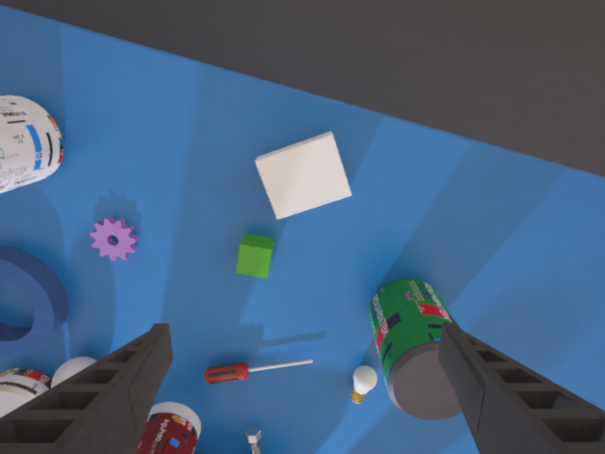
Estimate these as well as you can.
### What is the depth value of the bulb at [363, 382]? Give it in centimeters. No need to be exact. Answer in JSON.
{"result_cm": 40}

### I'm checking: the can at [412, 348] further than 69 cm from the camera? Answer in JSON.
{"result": false}

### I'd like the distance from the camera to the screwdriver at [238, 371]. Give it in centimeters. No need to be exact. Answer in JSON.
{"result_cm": 41}

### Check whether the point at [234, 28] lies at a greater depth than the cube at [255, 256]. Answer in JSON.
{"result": true}

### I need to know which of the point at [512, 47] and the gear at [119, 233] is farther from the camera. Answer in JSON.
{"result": "point at [512, 47]"}

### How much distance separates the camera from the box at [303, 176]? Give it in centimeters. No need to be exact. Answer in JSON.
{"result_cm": 33}

